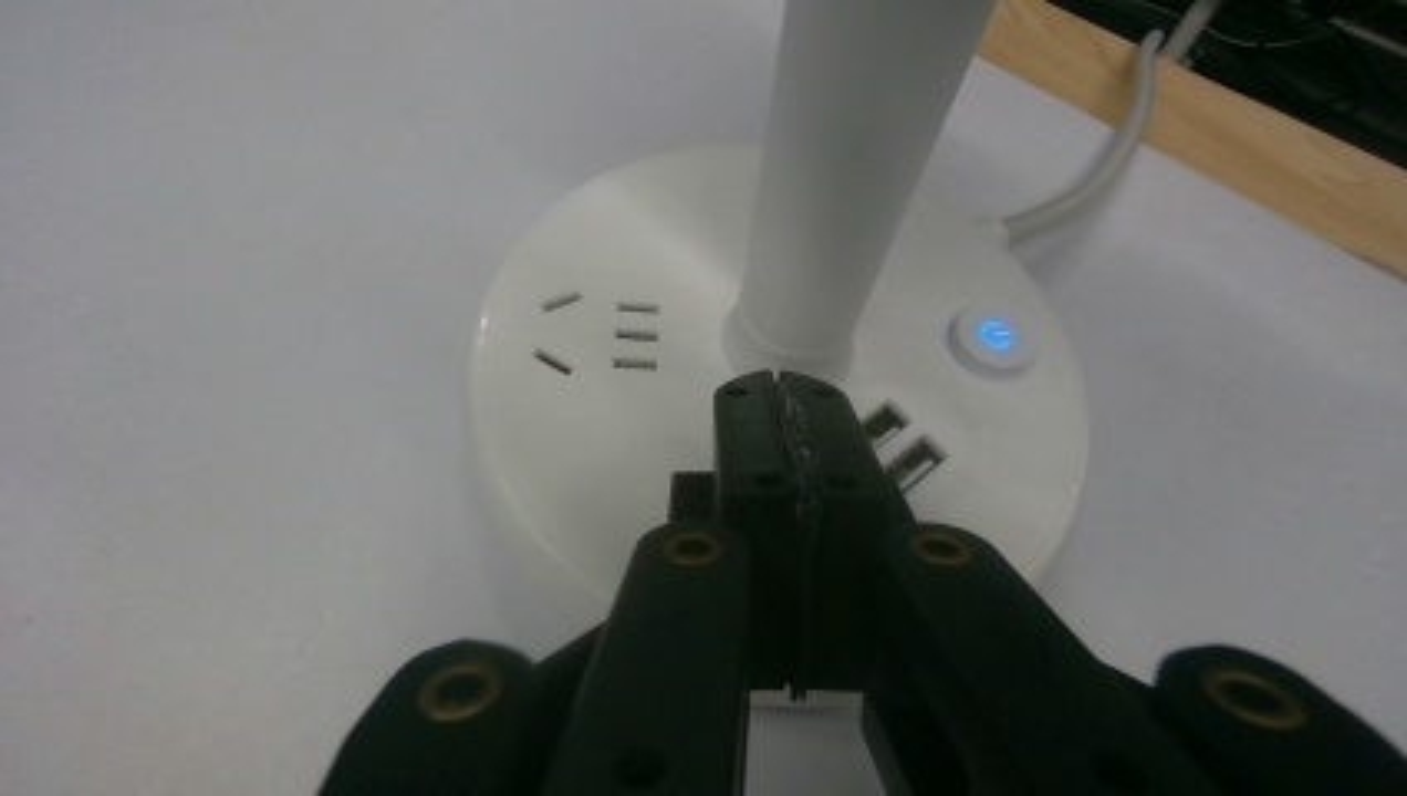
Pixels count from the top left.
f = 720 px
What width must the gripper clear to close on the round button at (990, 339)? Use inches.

0.6 inches

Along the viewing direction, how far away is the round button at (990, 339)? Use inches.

5.4 inches

